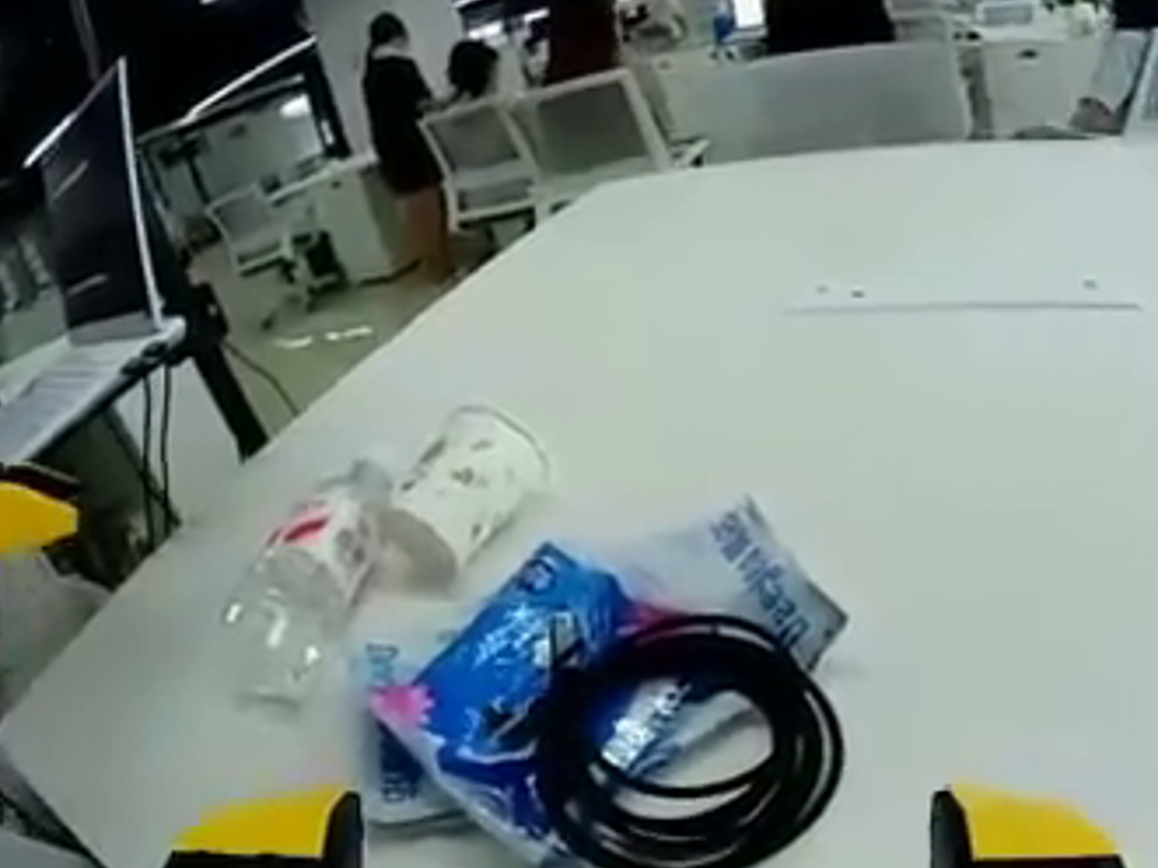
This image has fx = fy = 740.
Cutting the photo along a vertical line between the bottle seen at <285, 621> and the cup, which half, right or left, would the cup end up in?
right
If the picture were flipped upside down, would the bottle seen at <285, 621> be above the cup?
yes
Scanning the image like a line of English text, which would you come to first, the bottle seen at <285, 621> or the cup?
the bottle
If this photo were rotated 180 degrees, which would then sit nearer the top edge, the bottle seen at <285, 621> or the cup?
the bottle
